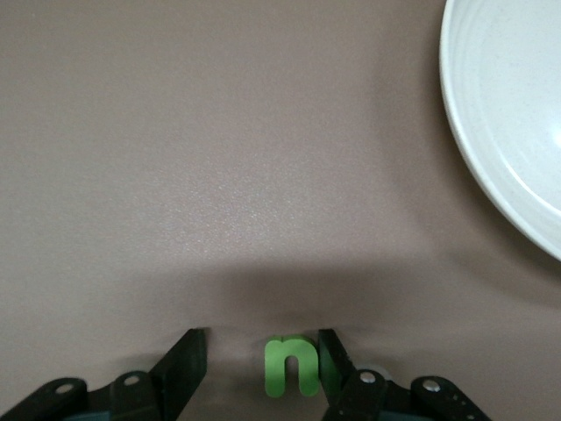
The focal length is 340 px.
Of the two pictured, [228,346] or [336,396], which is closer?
[336,396]

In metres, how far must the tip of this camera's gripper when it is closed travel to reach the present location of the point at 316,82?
0.129

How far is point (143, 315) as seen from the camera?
6.04 inches

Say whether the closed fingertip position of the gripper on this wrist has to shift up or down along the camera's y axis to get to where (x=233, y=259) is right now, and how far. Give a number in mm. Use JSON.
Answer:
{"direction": "up", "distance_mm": 42}

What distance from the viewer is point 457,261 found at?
6.22 inches

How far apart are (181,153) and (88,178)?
45 millimetres

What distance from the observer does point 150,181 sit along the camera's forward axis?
15.9 cm

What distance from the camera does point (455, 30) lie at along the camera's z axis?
0.485 ft

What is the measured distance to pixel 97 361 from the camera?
0.496 feet

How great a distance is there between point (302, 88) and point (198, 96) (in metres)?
0.051

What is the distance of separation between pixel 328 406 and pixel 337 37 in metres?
0.159

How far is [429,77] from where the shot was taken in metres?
0.166

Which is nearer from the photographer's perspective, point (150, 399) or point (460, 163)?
point (150, 399)

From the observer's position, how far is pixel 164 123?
0.162 metres

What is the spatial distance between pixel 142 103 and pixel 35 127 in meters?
0.052

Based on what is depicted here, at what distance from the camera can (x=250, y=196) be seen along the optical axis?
159 millimetres

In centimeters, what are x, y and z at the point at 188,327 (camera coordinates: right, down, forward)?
(-4.3, 5.1, 15.3)

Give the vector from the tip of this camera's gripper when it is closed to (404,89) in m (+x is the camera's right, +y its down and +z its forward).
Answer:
(0.070, -0.123, 0.001)

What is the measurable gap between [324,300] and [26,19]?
19.8 centimetres

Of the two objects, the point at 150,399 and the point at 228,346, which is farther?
the point at 228,346

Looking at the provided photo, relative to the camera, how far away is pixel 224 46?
0.166 m

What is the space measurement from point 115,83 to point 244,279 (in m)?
0.113

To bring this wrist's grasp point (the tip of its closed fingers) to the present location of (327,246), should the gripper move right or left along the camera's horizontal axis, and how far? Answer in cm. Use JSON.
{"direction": "right", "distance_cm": 3.1}

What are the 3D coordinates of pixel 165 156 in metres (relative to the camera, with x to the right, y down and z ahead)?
(-0.056, -0.027, 0.160)

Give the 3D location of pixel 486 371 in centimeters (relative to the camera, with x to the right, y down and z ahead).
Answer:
(9.3, 7.2, 15.4)
